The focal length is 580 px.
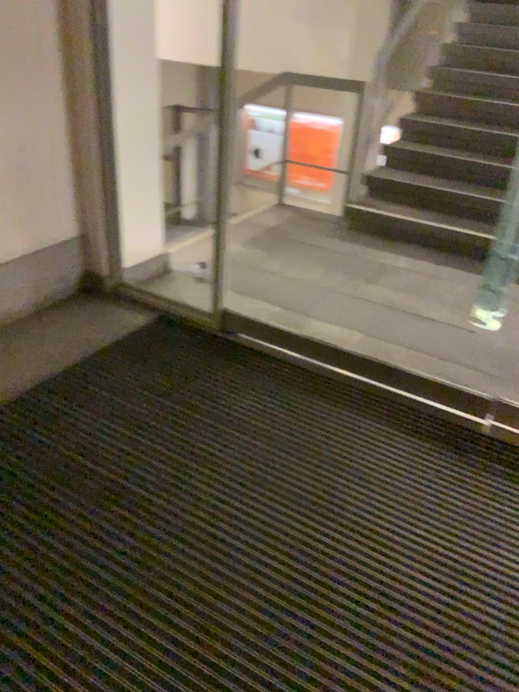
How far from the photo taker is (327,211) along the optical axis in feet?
14.4

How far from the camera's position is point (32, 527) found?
1.67 meters

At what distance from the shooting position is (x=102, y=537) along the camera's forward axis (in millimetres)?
1659

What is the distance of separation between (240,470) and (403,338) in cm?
122

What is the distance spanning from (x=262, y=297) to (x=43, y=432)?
1424 millimetres

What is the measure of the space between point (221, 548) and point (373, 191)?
128 inches

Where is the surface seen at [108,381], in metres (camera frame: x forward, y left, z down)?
(2.32, 0.60, 0.17)

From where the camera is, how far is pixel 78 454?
195 centimetres

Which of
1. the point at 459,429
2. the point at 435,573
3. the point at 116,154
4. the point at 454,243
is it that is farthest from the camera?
the point at 454,243

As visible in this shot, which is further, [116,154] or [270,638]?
[116,154]

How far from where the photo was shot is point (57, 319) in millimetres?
2736

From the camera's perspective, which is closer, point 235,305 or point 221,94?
point 221,94

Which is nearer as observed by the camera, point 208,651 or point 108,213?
point 208,651

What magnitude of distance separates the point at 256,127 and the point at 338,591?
3522 mm

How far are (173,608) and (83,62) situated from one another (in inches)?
86.8

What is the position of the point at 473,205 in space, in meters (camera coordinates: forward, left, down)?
(4.01, -1.49, -0.92)

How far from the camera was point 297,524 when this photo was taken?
1758 millimetres

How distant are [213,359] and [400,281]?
1414 mm

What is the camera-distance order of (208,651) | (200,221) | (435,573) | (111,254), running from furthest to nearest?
1. (200,221)
2. (111,254)
3. (435,573)
4. (208,651)

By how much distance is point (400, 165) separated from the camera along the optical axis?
4.33 meters

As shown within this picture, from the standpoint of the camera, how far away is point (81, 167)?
8.91 ft

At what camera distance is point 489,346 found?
9.20ft

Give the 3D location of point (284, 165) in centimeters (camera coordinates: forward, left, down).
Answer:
(436, -19, -131)
